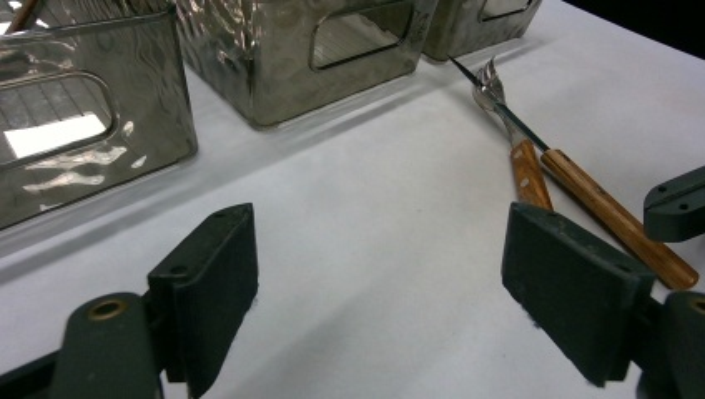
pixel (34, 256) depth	14.4 cm
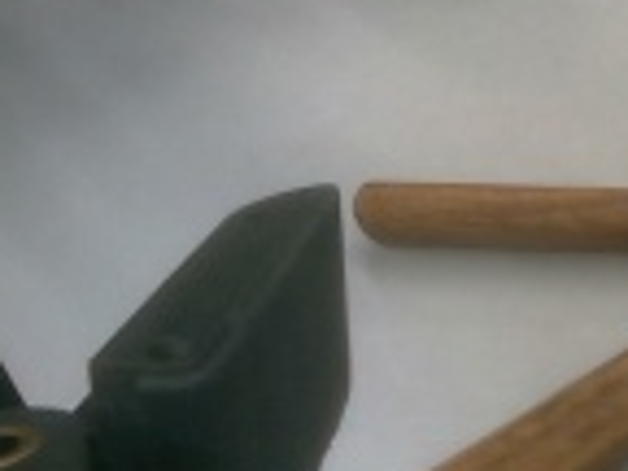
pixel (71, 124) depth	27.2 cm
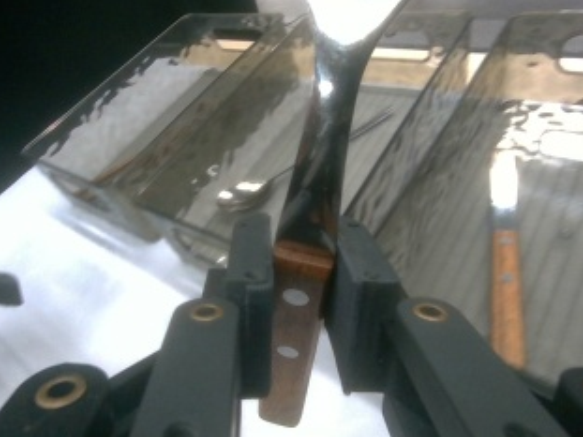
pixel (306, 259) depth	8.5 cm
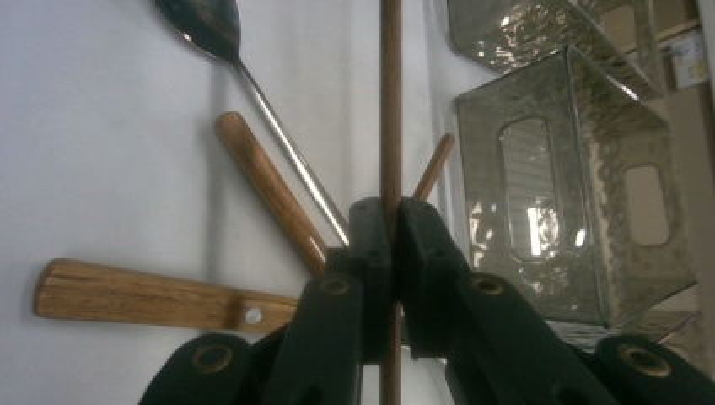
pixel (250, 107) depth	15.6 cm
